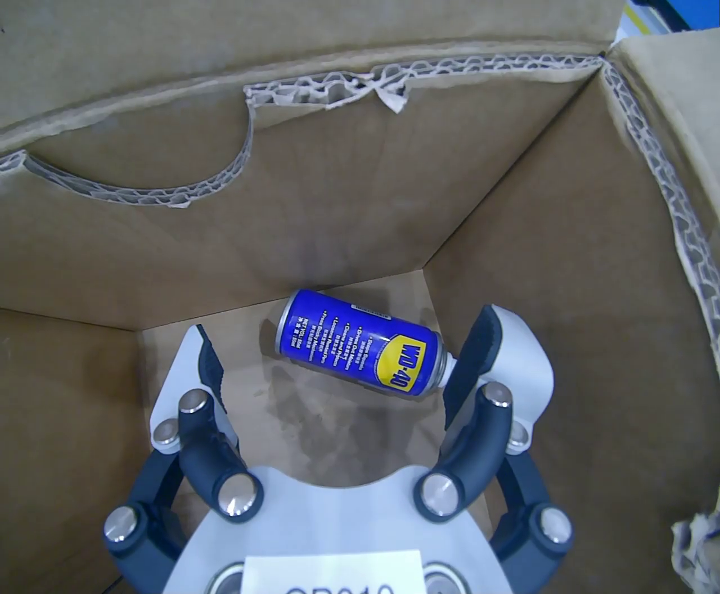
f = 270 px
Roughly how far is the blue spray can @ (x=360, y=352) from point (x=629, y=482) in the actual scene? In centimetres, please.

11.8 cm

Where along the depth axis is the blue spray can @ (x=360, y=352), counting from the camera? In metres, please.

0.153 m

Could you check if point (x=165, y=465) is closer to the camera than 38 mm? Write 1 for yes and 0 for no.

0

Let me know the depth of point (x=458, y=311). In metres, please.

0.172 m

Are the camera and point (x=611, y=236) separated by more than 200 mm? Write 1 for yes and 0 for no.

0

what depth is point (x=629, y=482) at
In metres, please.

0.087 m

